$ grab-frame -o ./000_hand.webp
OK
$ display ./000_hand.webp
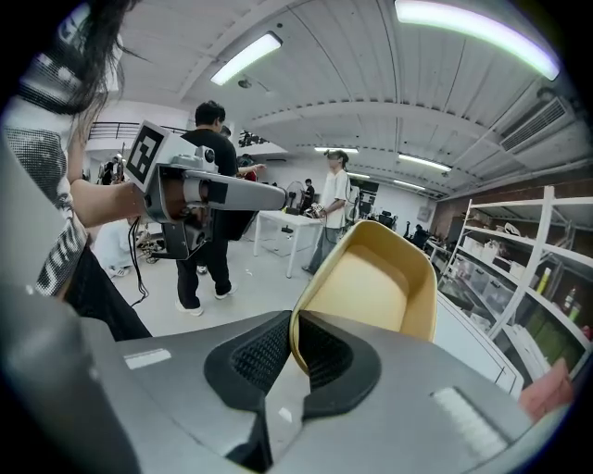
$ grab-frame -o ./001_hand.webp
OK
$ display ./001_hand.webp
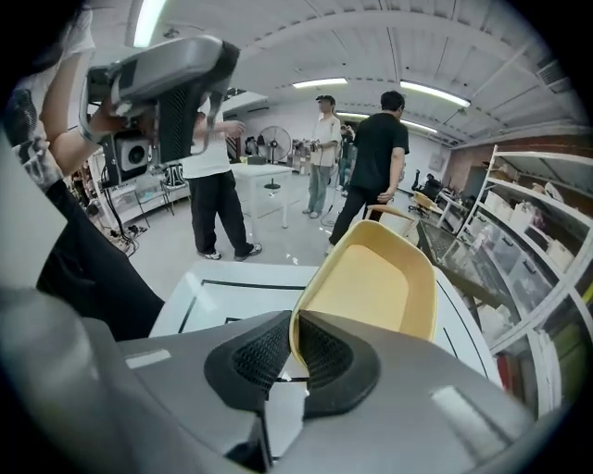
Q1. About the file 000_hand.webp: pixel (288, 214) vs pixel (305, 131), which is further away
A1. Pixel (305, 131).

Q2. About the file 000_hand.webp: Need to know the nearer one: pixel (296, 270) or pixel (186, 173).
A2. Pixel (186, 173).

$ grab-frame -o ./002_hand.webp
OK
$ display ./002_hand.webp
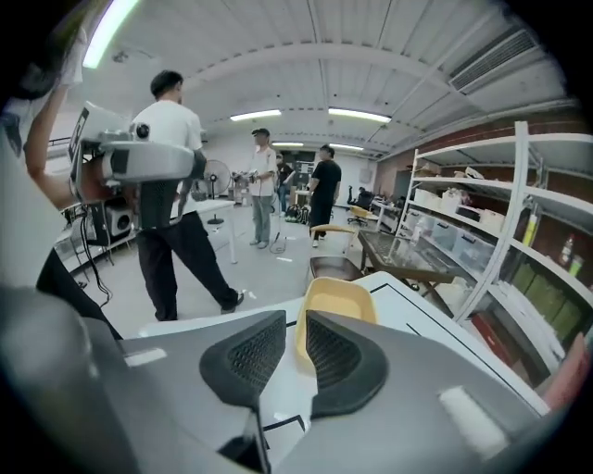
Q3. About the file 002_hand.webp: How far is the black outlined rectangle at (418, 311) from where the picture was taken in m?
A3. 0.26m.

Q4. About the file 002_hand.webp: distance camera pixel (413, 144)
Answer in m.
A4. 2.71m.

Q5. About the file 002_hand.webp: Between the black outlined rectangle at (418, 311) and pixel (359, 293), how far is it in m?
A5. 0.18m.

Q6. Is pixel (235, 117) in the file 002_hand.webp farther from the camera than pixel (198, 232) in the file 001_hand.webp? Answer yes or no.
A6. Yes.

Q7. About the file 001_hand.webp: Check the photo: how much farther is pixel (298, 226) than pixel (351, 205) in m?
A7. 0.66m.

